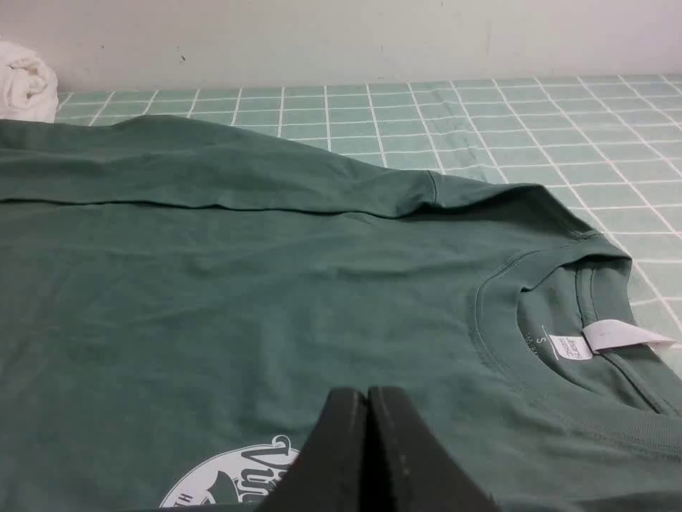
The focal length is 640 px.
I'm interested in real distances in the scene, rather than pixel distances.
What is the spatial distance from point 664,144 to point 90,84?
0.623 metres

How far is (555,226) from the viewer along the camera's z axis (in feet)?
1.469

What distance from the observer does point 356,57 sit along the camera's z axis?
0.755 meters

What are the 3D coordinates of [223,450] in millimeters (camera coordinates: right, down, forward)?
(-55, 91, 300)

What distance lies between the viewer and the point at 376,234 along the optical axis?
46.5cm

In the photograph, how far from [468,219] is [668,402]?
0.201 m

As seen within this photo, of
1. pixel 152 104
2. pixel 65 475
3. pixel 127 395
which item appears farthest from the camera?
pixel 152 104

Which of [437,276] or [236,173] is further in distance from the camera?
[236,173]

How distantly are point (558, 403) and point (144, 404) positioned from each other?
0.206 m

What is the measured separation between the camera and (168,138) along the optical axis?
0.610m

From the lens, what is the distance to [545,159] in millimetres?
568

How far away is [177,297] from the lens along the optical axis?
404 millimetres

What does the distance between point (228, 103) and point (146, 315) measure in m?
0.391

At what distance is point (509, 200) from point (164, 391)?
280 mm

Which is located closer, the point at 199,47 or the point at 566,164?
the point at 566,164

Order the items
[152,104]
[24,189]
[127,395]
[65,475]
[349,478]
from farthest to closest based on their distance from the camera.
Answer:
[152,104]
[24,189]
[127,395]
[65,475]
[349,478]

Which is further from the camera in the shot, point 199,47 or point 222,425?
point 199,47

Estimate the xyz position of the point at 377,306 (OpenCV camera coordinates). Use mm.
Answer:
(22, 31, 391)

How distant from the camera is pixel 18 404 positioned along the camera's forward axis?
32.8 centimetres

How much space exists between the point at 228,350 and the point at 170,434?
0.063 meters

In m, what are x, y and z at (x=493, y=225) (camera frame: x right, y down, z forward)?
(0.111, -0.022, 0.468)

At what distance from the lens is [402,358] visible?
0.349 meters

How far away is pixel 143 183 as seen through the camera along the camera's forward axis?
53.5 cm
